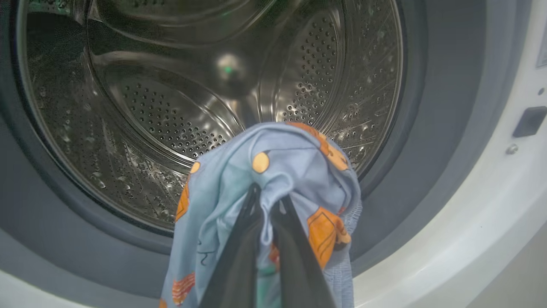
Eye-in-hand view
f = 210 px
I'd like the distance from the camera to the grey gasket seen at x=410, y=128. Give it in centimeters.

17 cm.

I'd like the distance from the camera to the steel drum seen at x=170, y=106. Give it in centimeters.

40 cm.

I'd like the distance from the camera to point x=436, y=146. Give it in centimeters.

15 cm.

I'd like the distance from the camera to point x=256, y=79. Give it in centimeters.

41 cm.

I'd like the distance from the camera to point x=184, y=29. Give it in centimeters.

34 cm.

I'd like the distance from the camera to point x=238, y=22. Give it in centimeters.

35 cm.

